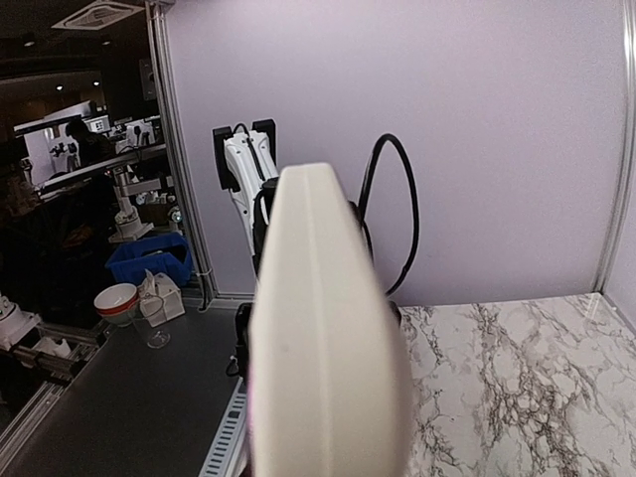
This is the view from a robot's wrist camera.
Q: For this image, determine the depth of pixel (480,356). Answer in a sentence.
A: Relative to the camera, pixel (480,356) sits at a depth of 557 millimetres.
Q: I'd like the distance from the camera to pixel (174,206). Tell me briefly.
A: Pixel (174,206) has a depth from the camera of 1221 millimetres.
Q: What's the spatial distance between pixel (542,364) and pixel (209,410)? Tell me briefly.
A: distance from pixel (542,364) to pixel (209,410) is roughly 604 millimetres
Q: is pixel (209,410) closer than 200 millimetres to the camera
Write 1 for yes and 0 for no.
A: 0
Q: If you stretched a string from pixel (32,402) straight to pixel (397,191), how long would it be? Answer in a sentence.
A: The actual distance between pixel (32,402) and pixel (397,191) is close to 904 millimetres.
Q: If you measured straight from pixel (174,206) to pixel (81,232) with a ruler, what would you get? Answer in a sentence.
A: The vector from pixel (174,206) to pixel (81,232) has a length of 1742 millimetres.
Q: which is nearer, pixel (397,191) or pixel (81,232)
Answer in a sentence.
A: Pixel (397,191) and pixel (81,232) differ in depth, and the closer of them is pixel (397,191).
